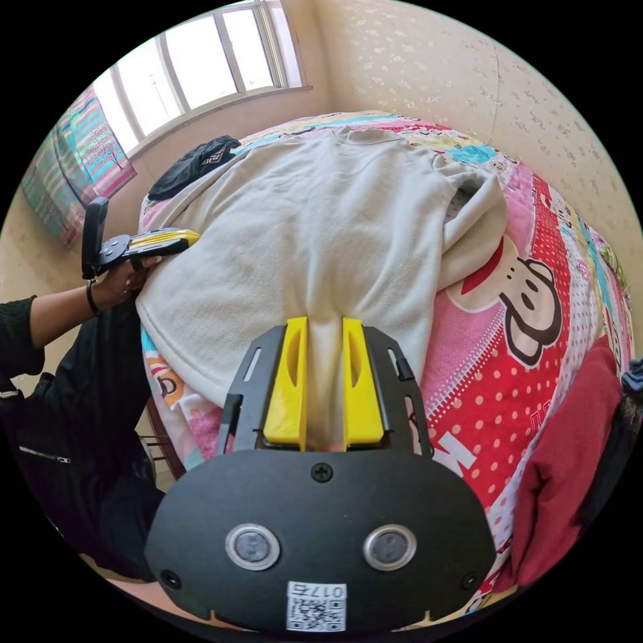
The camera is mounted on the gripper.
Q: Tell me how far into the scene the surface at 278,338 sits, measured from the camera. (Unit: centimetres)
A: 10.1 centimetres
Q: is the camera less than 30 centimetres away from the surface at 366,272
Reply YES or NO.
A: YES
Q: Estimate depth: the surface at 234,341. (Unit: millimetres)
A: 144 millimetres
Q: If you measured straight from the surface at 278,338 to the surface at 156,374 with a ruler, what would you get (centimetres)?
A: 14.4 centimetres
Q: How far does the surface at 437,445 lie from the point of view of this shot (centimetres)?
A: 10.8 centimetres
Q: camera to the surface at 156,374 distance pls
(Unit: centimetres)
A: 13.5 centimetres
